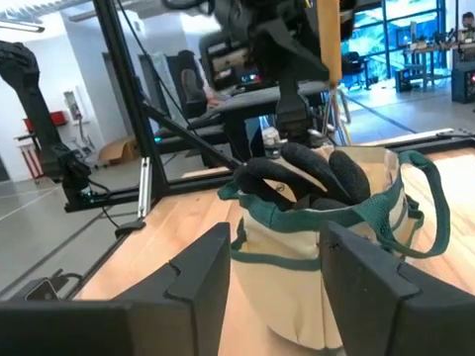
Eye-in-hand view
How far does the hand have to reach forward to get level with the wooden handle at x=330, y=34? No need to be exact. 20 cm
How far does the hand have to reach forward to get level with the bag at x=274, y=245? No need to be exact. 12 cm
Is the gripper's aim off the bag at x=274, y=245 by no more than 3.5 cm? no
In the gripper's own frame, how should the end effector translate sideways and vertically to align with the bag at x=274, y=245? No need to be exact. right: 1 cm; down: 8 cm
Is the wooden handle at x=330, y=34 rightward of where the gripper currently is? yes
